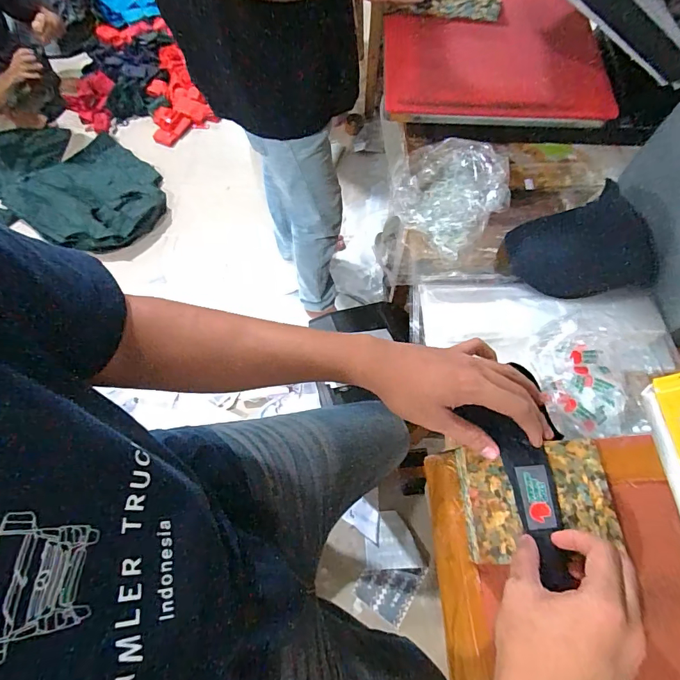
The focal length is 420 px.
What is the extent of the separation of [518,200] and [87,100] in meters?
2.007

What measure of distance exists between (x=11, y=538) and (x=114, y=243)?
1.643 metres

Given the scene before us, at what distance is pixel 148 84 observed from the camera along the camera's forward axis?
1.941 m

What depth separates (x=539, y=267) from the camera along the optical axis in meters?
0.657

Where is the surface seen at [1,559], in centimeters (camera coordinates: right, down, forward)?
(-18.0, 11.6, 22.4)

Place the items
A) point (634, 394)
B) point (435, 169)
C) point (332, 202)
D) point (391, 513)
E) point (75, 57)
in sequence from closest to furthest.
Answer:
point (634, 394) → point (435, 169) → point (332, 202) → point (391, 513) → point (75, 57)

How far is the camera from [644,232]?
611mm

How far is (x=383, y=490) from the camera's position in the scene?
1.231 m

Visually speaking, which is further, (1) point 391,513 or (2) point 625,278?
(1) point 391,513

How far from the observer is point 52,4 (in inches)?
67.96

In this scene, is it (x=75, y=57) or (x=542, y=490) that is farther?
(x=75, y=57)

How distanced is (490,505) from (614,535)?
116mm

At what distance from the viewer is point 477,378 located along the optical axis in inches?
15.54

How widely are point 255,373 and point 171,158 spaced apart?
1.776m

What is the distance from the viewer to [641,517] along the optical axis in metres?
0.424

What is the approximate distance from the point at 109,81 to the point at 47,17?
270 mm

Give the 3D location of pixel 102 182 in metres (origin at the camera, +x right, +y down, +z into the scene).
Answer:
(-0.959, -0.636, 1.707)

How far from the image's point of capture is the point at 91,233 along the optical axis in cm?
162.2

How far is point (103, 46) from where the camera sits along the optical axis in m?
2.027

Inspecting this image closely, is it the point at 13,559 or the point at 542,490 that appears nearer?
the point at 13,559

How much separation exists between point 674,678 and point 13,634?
0.503 m

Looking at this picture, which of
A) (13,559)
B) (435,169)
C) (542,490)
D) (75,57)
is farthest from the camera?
(75,57)

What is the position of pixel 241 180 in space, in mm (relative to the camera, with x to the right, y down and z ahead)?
(-423, -680, 1804)
